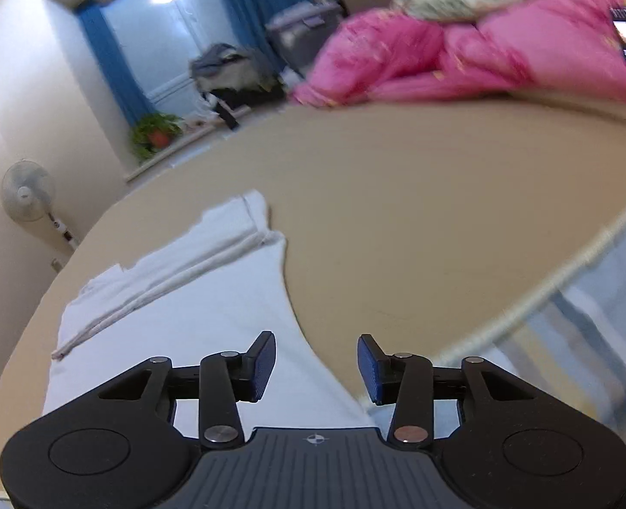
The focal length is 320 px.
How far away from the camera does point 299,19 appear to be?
5.739 ft

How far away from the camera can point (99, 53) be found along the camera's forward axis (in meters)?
1.900

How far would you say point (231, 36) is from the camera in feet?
7.317

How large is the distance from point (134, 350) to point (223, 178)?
0.597m

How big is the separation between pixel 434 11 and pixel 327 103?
0.523 metres

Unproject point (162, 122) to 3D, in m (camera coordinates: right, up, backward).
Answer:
(-1.147, 1.011, -2.149)

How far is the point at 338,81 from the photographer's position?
3.276 feet

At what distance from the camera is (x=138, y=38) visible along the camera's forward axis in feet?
6.671

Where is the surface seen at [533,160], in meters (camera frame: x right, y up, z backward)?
(0.317, 0.139, -0.376)

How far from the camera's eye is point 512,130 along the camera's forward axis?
476mm

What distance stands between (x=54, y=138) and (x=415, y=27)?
228.3cm

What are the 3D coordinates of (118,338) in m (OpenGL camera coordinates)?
(-0.286, -0.121, -0.404)

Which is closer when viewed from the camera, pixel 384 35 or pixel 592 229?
pixel 592 229

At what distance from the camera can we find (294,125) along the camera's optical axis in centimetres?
106.5

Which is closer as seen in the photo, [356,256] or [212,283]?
[356,256]

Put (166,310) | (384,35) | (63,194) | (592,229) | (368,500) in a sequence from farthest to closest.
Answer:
(63,194)
(384,35)
(166,310)
(592,229)
(368,500)

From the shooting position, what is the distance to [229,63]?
1.971 metres

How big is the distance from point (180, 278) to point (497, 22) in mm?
892

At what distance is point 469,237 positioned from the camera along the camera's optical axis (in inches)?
12.21

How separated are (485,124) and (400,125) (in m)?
0.201

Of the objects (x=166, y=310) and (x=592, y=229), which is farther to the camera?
(x=166, y=310)

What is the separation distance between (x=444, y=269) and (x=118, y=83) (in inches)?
113.42

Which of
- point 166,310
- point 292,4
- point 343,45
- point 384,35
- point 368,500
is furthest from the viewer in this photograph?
point 292,4
